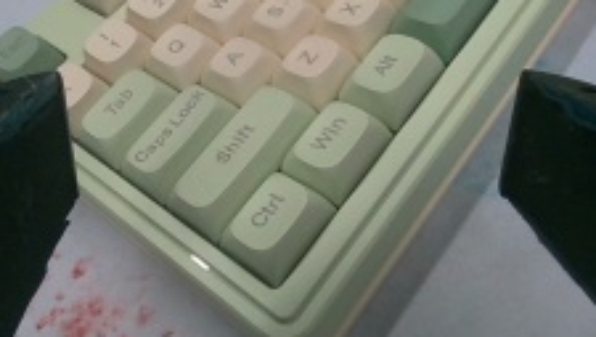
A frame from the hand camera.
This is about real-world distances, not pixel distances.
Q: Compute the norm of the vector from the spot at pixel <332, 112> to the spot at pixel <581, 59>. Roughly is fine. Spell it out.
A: eight centimetres
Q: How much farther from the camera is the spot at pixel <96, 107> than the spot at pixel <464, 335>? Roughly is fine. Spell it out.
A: two centimetres
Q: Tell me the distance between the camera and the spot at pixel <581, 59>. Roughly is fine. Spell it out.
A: sixteen centimetres
